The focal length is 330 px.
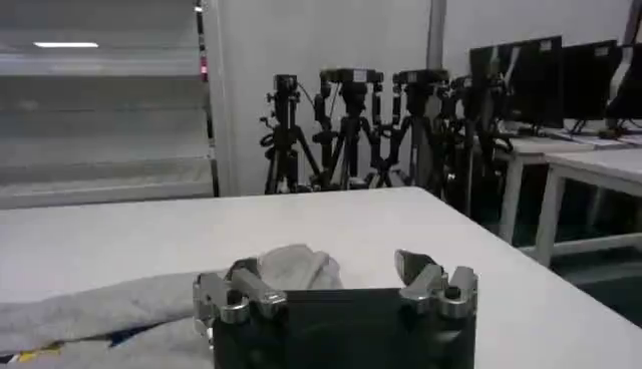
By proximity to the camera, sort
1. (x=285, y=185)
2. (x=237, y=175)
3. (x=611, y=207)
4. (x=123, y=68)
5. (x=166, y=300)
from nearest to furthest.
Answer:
1. (x=166, y=300)
2. (x=123, y=68)
3. (x=285, y=185)
4. (x=237, y=175)
5. (x=611, y=207)

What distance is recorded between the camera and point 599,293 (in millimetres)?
1340

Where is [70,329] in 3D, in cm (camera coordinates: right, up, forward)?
(-24.0, -13.1, 31.0)

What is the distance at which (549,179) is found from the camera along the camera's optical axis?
3.835 feet

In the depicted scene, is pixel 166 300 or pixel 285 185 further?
pixel 285 185

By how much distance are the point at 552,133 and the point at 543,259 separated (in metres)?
0.784

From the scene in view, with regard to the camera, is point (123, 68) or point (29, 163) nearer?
point (123, 68)

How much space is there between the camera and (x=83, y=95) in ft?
4.092

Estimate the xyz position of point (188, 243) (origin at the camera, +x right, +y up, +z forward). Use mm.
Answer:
(-206, -78, 498)

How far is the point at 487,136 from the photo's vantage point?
1.279m

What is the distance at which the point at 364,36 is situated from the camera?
164.7 centimetres

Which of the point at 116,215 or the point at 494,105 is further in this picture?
the point at 494,105

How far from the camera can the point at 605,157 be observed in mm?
1072

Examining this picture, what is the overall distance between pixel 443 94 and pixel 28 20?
151.6 centimetres

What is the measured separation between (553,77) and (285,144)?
1.096 metres

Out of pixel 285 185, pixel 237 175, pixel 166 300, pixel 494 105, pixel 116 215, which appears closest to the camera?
pixel 166 300

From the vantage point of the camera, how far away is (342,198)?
2.285 ft

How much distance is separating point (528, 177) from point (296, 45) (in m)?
1.258

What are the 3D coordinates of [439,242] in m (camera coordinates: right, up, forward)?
(0.170, -0.076, 0.490)

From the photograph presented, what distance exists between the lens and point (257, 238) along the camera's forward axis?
0.510m

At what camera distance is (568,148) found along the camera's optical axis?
1.268 metres

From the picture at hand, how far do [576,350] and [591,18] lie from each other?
2.370 metres

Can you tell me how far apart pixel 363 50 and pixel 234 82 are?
66.1 centimetres
